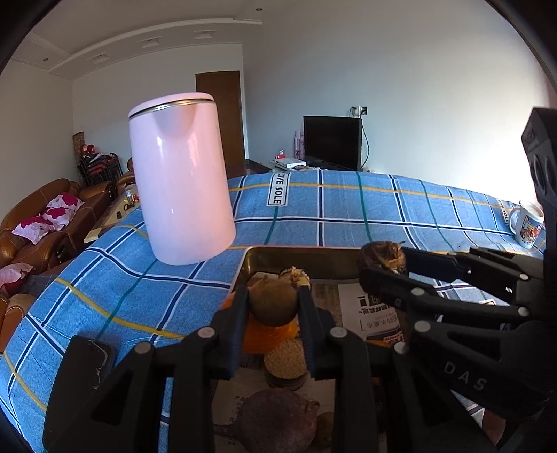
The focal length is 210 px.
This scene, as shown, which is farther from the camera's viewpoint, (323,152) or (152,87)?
(152,87)

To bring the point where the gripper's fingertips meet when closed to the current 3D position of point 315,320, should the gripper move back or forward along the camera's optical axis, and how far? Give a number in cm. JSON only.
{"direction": "back", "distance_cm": 4.4}

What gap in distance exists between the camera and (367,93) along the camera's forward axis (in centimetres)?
130.0

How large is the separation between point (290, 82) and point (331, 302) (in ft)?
9.25

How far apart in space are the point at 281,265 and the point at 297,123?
2.58 meters

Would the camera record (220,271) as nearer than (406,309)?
No

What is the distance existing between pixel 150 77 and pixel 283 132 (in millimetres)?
2815

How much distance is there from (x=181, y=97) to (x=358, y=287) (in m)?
0.29

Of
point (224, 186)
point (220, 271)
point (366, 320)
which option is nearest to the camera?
point (366, 320)

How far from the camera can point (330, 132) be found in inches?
64.28

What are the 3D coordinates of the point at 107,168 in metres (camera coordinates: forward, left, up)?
(2.597, 2.731, 1.150)

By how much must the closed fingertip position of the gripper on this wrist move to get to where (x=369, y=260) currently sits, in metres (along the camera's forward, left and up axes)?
(0.000, -0.064, 0.020)

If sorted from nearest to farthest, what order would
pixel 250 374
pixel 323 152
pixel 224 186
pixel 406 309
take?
1. pixel 406 309
2. pixel 250 374
3. pixel 224 186
4. pixel 323 152

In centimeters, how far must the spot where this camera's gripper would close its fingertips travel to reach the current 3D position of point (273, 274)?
10.4

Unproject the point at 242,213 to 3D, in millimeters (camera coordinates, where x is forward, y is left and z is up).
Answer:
(378, 54, 44)

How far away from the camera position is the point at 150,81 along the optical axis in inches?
103.02

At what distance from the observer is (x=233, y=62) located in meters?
3.12

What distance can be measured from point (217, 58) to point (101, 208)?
11.215 feet

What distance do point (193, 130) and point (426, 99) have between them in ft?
4.90

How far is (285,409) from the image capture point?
0.08 m

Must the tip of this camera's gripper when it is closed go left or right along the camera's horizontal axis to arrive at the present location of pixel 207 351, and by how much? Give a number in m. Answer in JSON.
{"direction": "left", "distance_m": 0.024}

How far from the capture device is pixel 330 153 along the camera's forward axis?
1.73 m

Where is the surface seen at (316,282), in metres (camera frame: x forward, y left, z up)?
(0.229, -0.049, -0.049)

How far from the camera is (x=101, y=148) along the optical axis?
2.73 m

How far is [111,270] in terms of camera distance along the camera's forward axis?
231mm

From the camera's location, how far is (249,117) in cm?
366.2

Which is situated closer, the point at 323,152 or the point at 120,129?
the point at 323,152
